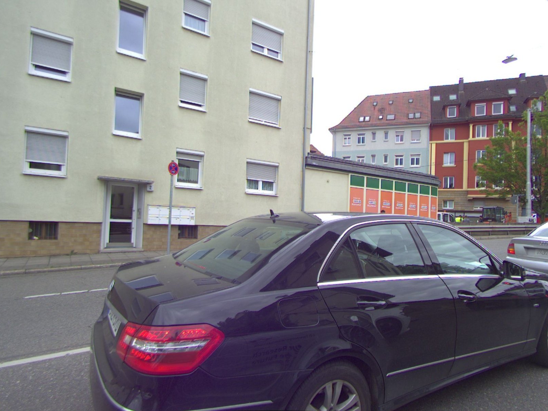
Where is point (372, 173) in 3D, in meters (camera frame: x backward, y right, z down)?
(-18.36, 5.35, -1.65)

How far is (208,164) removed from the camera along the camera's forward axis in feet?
43.3

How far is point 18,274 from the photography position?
25.9 feet

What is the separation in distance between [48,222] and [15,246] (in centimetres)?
106

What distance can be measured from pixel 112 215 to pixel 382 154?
44.3 m

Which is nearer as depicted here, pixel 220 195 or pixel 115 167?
pixel 115 167

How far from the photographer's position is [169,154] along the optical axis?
488 inches

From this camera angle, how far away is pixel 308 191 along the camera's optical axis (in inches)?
630

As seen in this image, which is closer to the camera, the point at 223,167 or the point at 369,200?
the point at 223,167

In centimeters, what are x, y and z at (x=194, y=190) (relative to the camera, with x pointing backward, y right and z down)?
(-1291, -303, -53)

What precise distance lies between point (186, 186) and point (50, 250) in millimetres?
4757

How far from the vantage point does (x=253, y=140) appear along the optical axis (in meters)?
14.3

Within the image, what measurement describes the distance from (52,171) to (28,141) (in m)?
1.03

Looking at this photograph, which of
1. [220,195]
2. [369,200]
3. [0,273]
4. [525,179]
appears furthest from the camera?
[525,179]

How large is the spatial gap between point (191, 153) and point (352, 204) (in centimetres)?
874

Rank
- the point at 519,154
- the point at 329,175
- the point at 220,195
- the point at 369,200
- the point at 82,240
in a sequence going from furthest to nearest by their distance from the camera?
1. the point at 519,154
2. the point at 369,200
3. the point at 329,175
4. the point at 220,195
5. the point at 82,240

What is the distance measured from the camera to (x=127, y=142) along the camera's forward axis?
1161 centimetres

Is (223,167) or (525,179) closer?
(223,167)

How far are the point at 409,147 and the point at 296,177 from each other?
3924 centimetres

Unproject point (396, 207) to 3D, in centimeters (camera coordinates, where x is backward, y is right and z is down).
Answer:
(-1943, 703, 9)

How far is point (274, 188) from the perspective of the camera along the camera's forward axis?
15.0m

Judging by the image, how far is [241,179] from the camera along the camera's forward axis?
14.1 metres

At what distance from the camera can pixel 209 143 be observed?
43.4ft
